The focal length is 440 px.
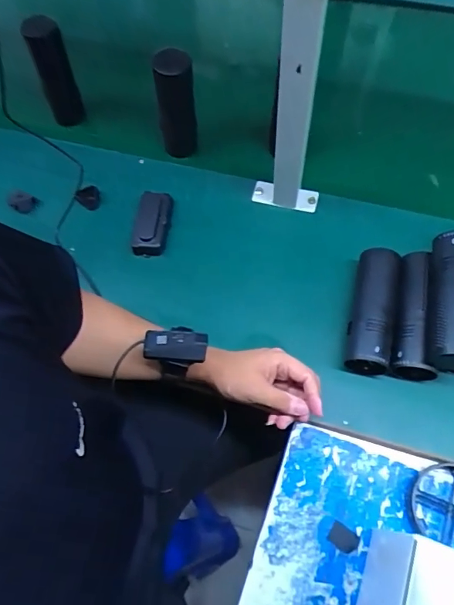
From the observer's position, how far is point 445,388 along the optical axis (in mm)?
574

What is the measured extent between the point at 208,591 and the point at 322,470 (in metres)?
0.75

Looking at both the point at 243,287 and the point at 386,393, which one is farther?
the point at 243,287

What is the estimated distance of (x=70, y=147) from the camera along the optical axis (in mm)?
767

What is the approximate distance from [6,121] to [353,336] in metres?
0.58

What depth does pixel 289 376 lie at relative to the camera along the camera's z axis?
0.52 metres

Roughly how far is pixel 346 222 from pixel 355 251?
4.7 cm

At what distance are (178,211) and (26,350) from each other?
1.437 feet

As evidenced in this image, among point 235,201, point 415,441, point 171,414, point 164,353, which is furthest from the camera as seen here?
point 235,201

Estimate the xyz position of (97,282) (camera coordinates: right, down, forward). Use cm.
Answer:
(-19.7, -3.0, 67.6)

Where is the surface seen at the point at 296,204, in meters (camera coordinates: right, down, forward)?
(0.107, -0.150, 0.679)

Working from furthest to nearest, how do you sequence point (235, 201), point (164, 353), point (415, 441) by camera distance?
1. point (235, 201)
2. point (415, 441)
3. point (164, 353)

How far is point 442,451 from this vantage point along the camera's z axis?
1.763 ft

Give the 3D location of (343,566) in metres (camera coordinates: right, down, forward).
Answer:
(0.133, 0.302, 0.507)

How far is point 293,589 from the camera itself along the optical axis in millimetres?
500

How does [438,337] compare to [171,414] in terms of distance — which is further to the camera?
[171,414]

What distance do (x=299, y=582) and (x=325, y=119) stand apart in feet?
2.22

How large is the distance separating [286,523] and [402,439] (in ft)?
0.58

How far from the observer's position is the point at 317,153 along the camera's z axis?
76.2 centimetres

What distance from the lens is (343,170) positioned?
0.82 m

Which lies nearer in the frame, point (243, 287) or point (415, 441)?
point (415, 441)

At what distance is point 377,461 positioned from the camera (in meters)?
0.55

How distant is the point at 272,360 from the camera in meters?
0.51
